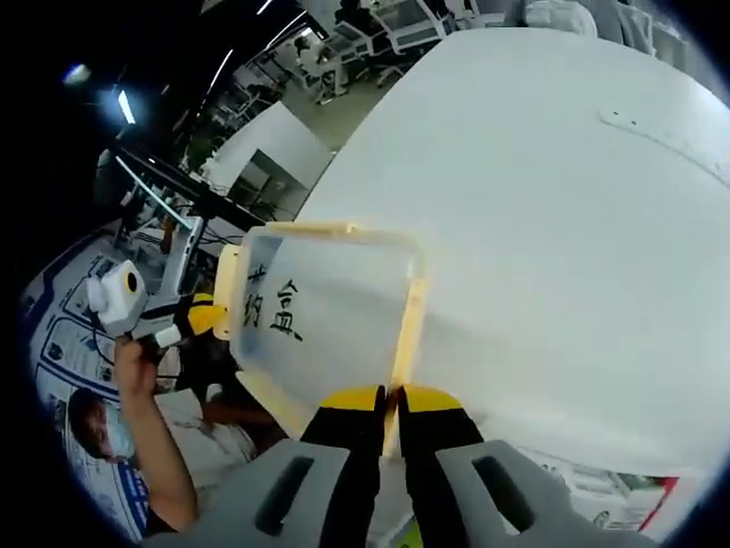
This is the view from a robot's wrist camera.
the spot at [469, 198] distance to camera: 25.3 centimetres
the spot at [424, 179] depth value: 29.4 centimetres
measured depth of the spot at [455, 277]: 22.9 centimetres
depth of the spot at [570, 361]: 15.2 centimetres
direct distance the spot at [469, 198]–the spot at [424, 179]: 7.1 centimetres
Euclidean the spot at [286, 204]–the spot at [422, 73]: 163.3 centimetres
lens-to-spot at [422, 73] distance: 43.6 centimetres
